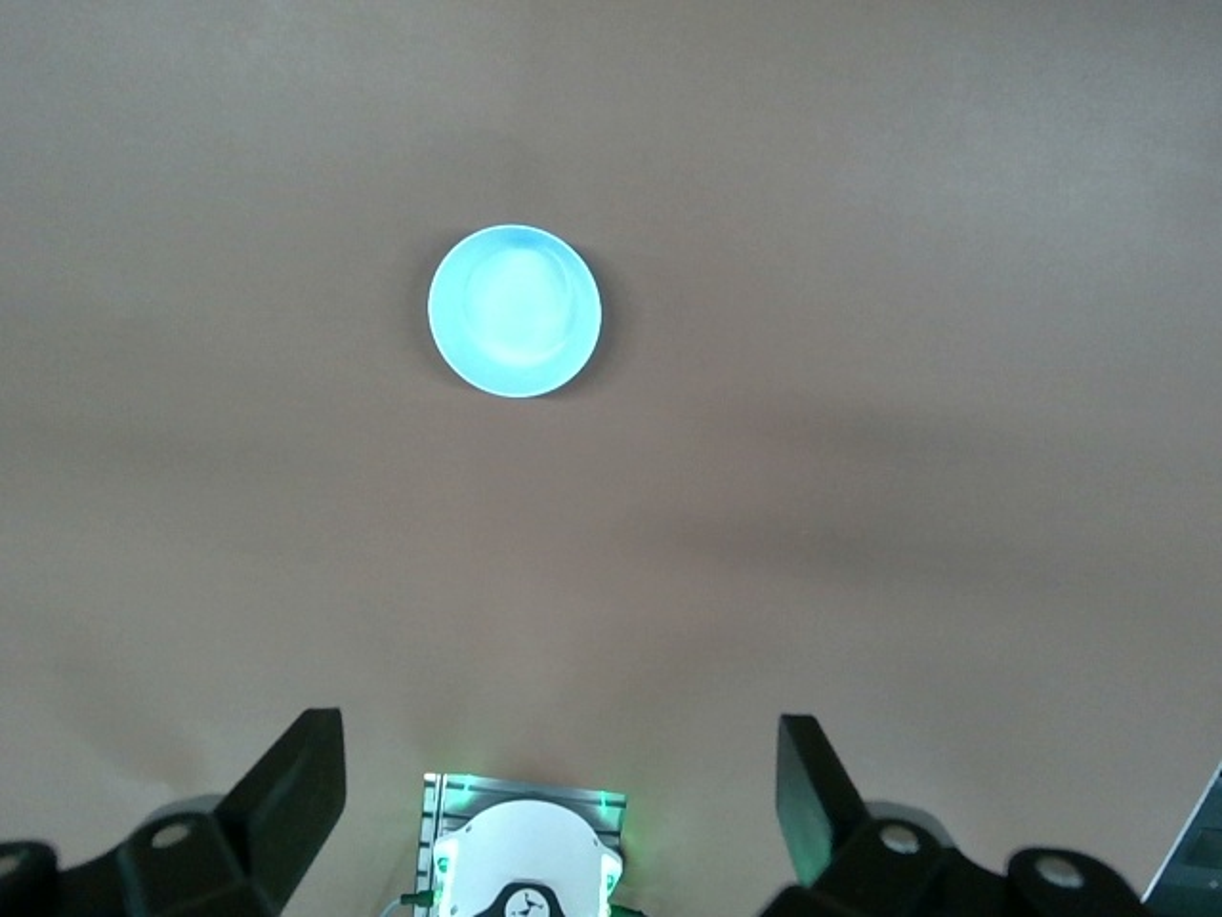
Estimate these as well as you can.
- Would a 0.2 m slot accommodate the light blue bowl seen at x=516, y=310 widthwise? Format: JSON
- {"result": true}
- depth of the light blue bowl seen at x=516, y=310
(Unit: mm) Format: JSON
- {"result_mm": 559}
